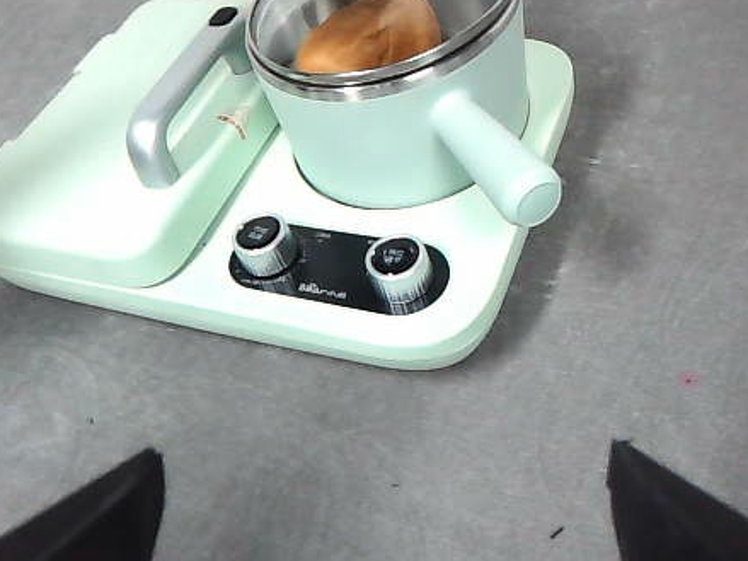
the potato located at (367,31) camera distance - 42.8 cm
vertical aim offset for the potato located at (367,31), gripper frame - up 5.0 cm
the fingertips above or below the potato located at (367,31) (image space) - below
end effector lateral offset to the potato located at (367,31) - left 1.0 cm
